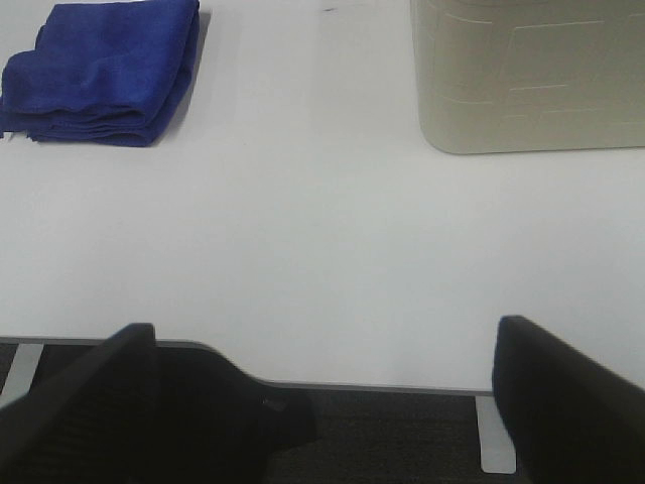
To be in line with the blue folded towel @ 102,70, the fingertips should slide 177 mm left.
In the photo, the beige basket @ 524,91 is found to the right of the gripper.
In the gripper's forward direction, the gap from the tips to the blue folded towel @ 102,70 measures 346 mm.
